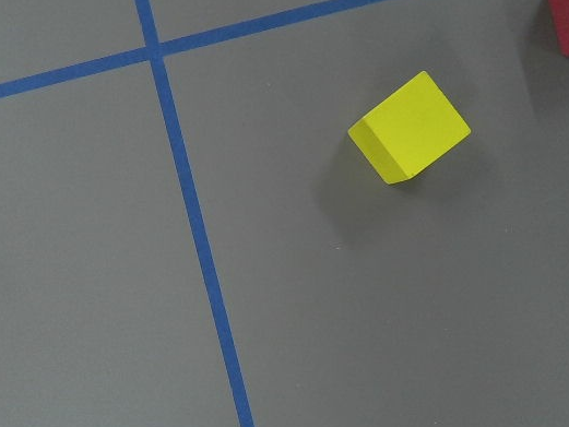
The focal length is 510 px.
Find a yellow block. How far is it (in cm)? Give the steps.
Position in the image: (410, 127)
Edge pixels: (369, 162), (448, 100)
Size in the image = √((448 − 369)² + (162 − 100)²) = 100 px
Real size ≈ 6.5 cm
Depth = focal length × real size / size in the image = 510 × 6.5 / 100 = 33.1 cm
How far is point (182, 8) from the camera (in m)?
0.369
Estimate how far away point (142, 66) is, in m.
0.371
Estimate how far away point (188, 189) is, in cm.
37.2
